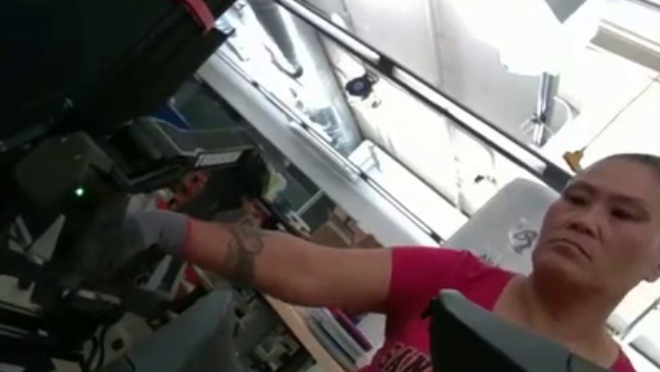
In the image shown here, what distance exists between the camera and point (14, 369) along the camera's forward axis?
0.606m

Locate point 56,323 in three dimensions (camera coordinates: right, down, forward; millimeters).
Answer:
(-394, 197, 676)

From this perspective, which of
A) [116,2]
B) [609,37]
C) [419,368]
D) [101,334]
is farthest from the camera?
[116,2]

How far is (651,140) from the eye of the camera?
287.5cm

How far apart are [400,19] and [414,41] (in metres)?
0.197

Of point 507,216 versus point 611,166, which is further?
point 507,216

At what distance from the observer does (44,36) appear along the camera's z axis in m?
3.298

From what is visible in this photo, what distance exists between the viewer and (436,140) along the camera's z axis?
479.1cm

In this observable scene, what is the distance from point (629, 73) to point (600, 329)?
2583mm

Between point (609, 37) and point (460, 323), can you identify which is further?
point (609, 37)

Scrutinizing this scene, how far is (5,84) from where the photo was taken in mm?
3274

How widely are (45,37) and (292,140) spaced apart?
2569 millimetres

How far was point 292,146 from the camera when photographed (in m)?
5.292

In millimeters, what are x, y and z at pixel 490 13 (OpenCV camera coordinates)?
(823, -891, 2754)

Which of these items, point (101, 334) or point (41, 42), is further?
point (41, 42)

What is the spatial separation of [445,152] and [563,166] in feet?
7.708

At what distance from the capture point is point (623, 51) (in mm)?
2677

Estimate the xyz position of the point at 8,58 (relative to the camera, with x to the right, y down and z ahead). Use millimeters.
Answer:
(-2198, -878, 3294)

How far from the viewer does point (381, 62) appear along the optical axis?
334.1 cm

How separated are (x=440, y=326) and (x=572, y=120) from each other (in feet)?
10.433

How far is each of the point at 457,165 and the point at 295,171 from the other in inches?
63.21

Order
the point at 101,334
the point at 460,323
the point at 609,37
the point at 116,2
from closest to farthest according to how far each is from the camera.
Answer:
the point at 460,323 < the point at 101,334 < the point at 609,37 < the point at 116,2

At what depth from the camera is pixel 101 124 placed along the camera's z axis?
19.58 inches
